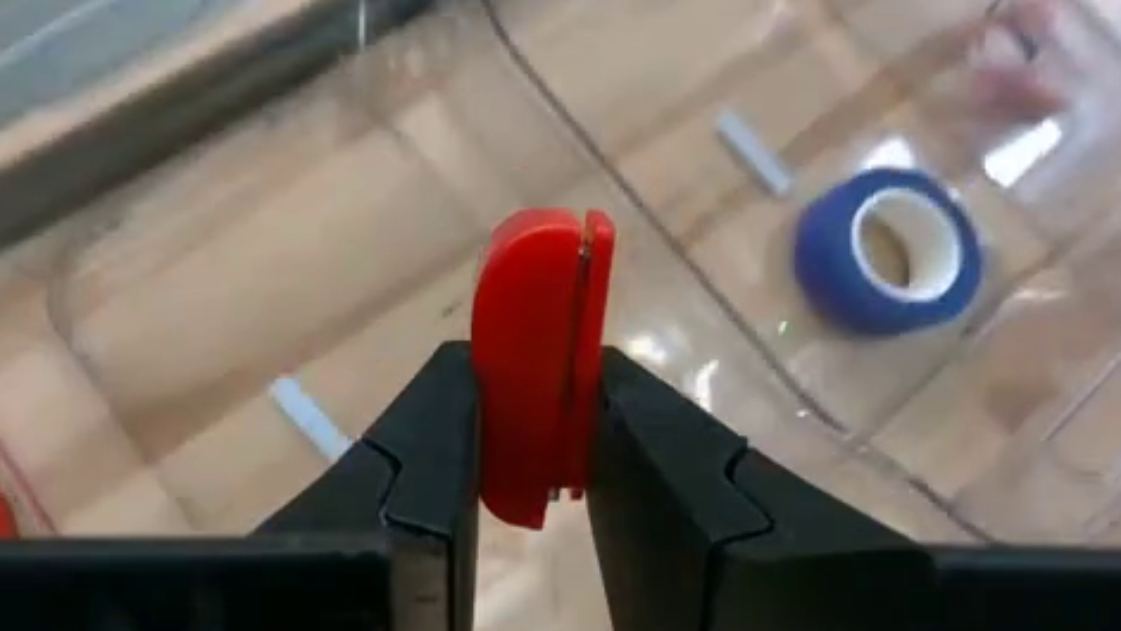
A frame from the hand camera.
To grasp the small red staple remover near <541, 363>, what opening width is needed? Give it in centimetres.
1.5 cm
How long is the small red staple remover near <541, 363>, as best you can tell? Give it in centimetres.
4.0 cm
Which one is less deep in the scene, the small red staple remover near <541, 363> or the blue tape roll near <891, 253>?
the small red staple remover
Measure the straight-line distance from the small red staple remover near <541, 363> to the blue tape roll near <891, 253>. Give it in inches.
10.2 in
